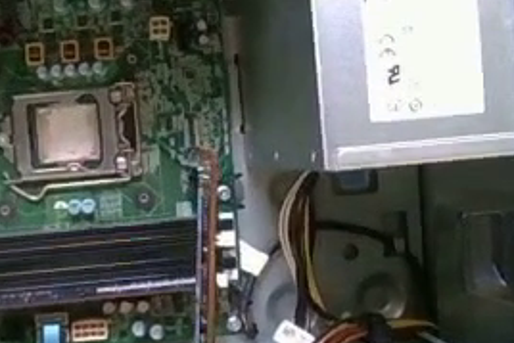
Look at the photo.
[INFO] width of the processor socket at [75, 137] (millimeters): 47
[INFO] the circuit board at [27, 37] z-depth (millimeters): 405
[INFO] the processor socket at [75, 137] distance from viewpoint (millimeters): 405
